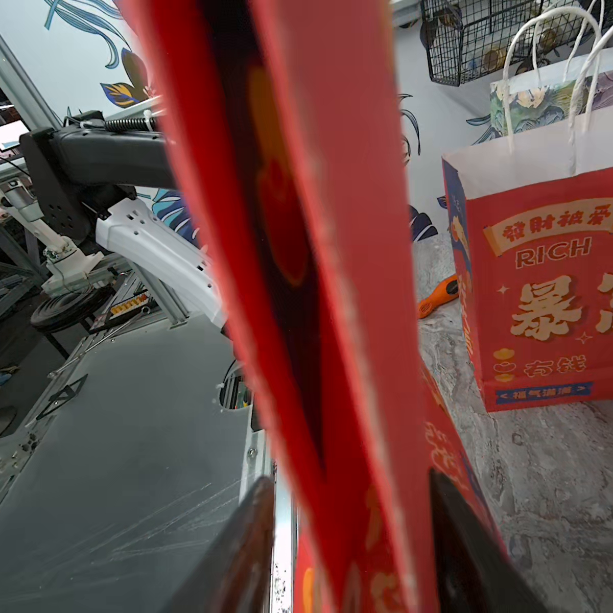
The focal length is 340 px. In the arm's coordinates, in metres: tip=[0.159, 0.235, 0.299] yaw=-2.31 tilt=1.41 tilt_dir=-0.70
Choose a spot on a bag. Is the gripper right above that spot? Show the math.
Bag: pixel (608, 218)
Spot straight below the gripper: below the image
Gap right in the image ≈ 0.187 m
Gap up in the image ≈ 0.202 m
Image right, in the arm's axes = (cos(yaw), sin(yaw)) = (cos(-2.31), sin(-2.31)) = (-0.674, -0.739)
Image up, in the arm's axes = (-sin(yaw), cos(yaw)) = (0.739, -0.674)
Move = gap right × image right + gap up × image up = 0.187 × (-0.674, -0.739) + 0.202 × (0.739, -0.674) = (0.023, -0.274) m
Goal = tip + move = (0.159, 0.235) + (0.023, -0.274) = (0.182, -0.039) m
Length of the move = √(0.023² + (-0.274)²) = 0.275 m
Lined up (within 0.02 m)? 0.275 ≥ 0.02, so no
